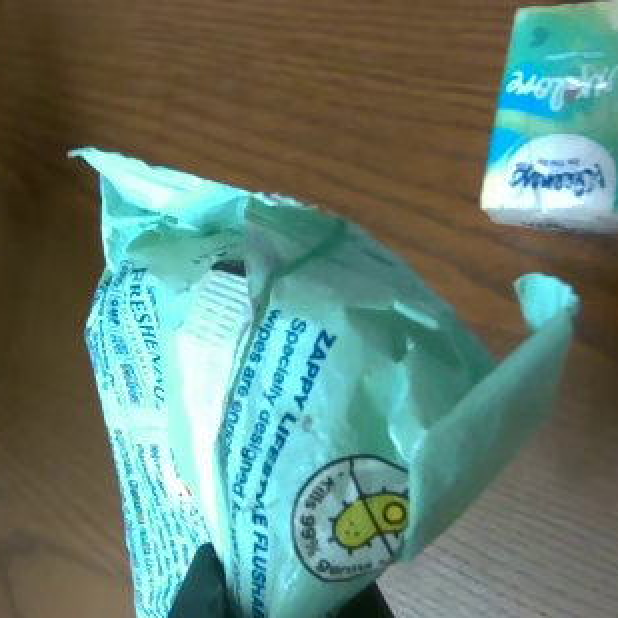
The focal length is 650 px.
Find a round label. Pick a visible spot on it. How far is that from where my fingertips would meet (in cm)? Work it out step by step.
Where the fingertips would meet: pixel (256, 595), depth ≈ 9.5 cm
Round label: pixel (351, 517), depth ≈ 6.4 cm
Forward = object depth − fingertip depth = 6.4 − 9.5 = -3.1 cm
Right of the fingertips ≈ 0.9 cm
Down from the fingertips ≈ -1.9 cm
Straight-line distance = √(forward² + right² + down²) = √((-3.1)² + 0.9² + (-1.9)²) = 3.7 cm
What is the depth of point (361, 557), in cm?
6.4
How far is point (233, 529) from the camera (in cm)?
6.9
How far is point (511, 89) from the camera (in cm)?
22.6
